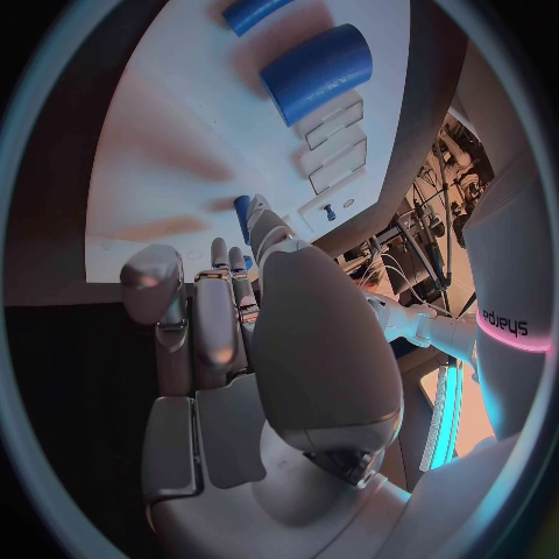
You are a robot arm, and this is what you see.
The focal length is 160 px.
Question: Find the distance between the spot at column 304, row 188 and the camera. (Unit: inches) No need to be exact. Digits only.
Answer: 7

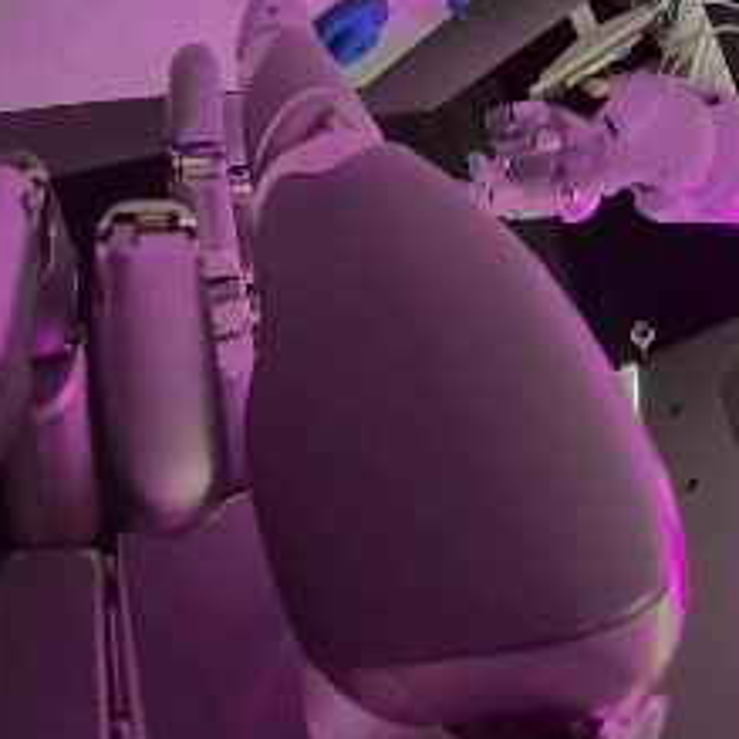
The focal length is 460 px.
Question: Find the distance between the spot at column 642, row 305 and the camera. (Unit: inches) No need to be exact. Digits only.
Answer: 104

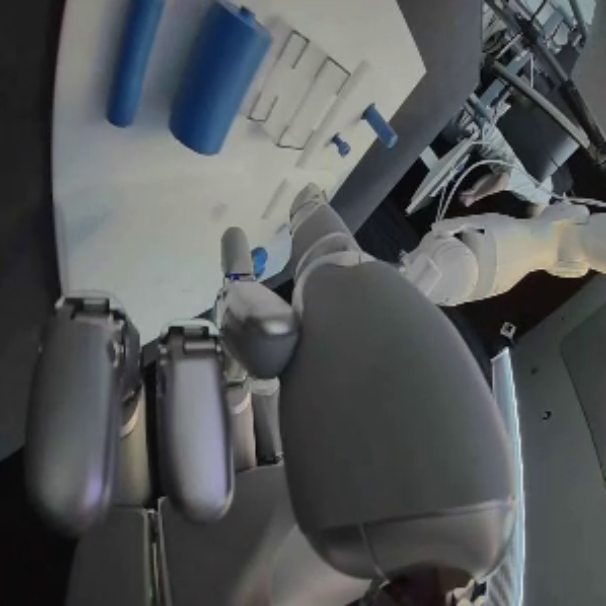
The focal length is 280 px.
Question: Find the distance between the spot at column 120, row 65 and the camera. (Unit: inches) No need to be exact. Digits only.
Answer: 3

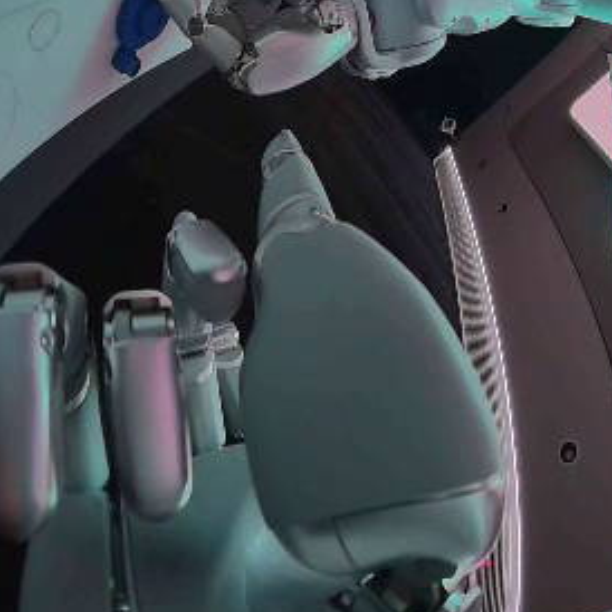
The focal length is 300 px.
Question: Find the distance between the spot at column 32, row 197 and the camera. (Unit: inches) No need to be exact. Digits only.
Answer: 8

